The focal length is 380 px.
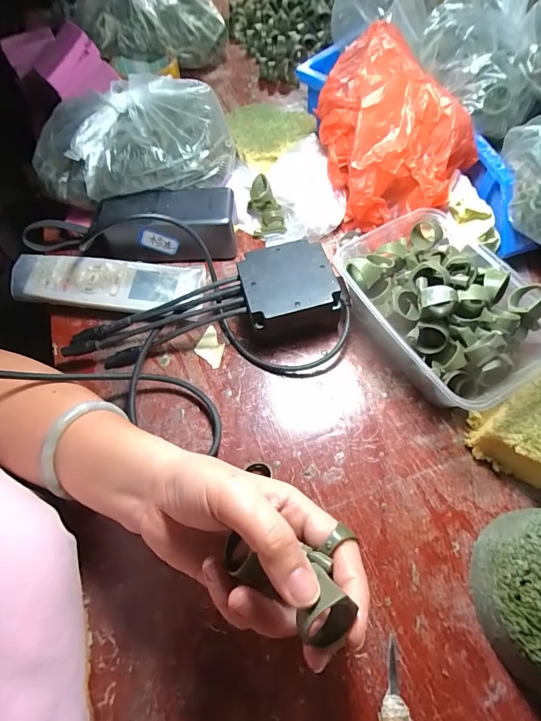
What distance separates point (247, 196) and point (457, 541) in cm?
37.5

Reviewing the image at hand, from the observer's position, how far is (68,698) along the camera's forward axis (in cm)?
19.0

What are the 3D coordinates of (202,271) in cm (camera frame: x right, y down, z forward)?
(-6.6, -8.7, 37.3)

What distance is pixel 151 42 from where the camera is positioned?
50.4cm

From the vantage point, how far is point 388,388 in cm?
32.6

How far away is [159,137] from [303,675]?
17.15 inches

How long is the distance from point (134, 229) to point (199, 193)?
75mm

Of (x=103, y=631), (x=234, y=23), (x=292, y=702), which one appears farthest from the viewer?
(x=234, y=23)

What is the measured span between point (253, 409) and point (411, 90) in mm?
292

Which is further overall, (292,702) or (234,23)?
(234,23)

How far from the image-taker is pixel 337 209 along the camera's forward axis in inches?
15.82

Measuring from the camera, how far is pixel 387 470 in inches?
11.53

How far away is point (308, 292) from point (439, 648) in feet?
0.859

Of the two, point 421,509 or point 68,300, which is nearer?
point 421,509

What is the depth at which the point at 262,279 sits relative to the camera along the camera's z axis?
0.327 m

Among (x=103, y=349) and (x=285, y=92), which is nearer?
(x=103, y=349)

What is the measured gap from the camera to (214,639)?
0.820 feet

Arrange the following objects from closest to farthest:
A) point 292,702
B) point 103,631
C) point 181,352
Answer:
point 292,702, point 103,631, point 181,352

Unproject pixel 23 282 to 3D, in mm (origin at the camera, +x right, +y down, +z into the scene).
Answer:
(-235, -74, 363)

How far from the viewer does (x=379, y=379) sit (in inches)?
12.98

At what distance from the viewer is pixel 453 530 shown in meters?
0.271

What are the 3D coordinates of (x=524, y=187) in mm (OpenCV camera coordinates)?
(206, -140, 310)

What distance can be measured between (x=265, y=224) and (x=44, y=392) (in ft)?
0.873
